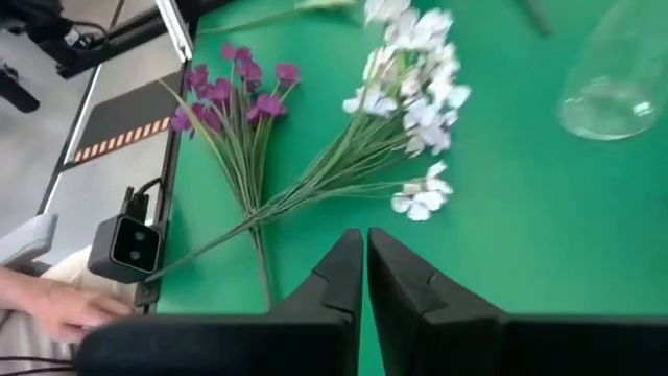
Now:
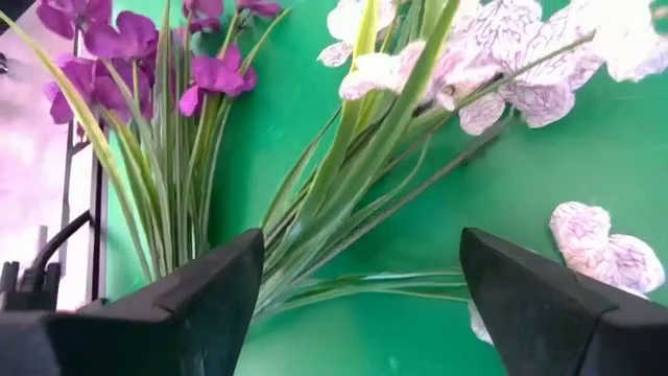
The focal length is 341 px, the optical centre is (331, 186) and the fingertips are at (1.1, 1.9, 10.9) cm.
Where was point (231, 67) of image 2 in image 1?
[274, 102]
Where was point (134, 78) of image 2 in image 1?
[223, 107]
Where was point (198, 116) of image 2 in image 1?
[257, 123]
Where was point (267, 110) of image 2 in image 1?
[291, 128]
